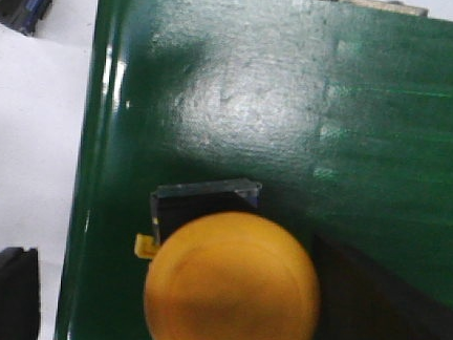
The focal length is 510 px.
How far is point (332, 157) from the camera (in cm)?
18.2
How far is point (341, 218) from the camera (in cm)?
18.5
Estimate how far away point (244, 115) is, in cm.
18.0
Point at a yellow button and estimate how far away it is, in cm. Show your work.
Pixel: (231, 292)
Opposite edges: (145, 300), (319, 300)
Apparent span = 319 − 145 = 174 px
Actual span ≈ 3.9 cm
Depth = focal length × actual span / apparent span = 510 × 3.9 / 174 = 11.4 cm
